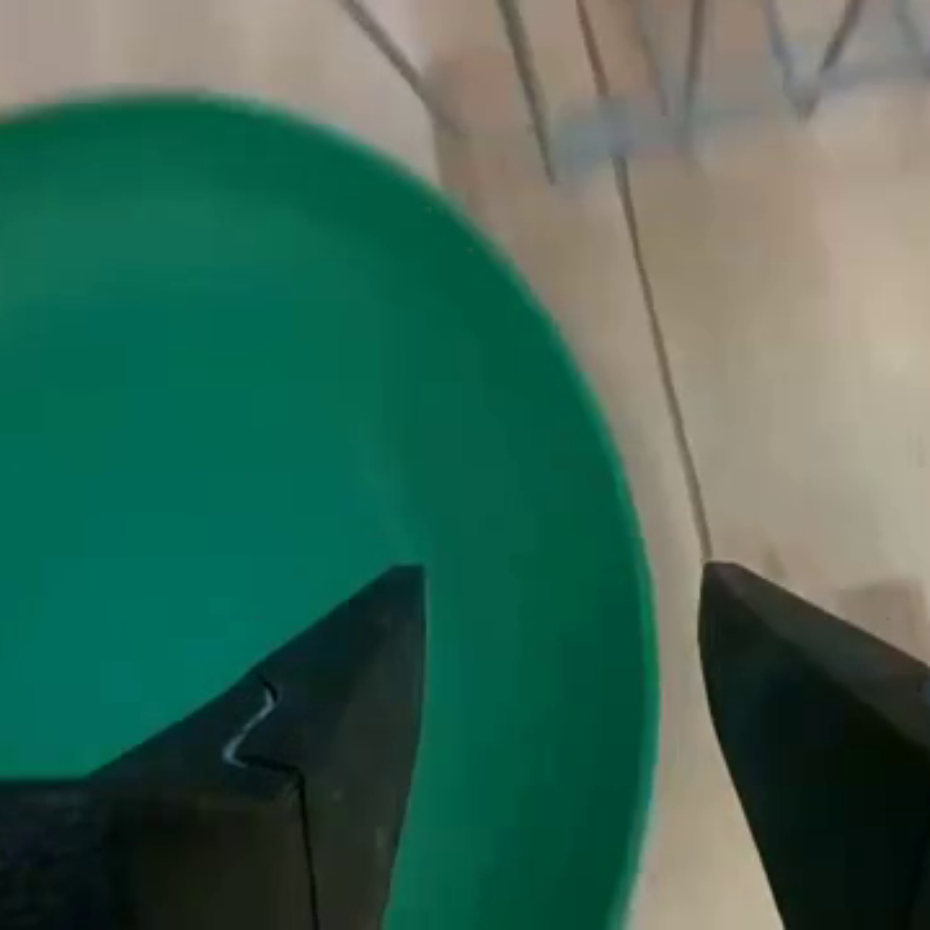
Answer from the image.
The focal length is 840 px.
Query: Shift needed to aim at the green plate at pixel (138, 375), excluding any forward motion? Roughly is fine. Tell me briefly.
Result: 4 inches left and 0 inches up, then it's aligned.
Query: How far must the jaws travel forward to reach the level of the green plate? Roughly is fine. Tell me briefly.
Result: 4 inches more.
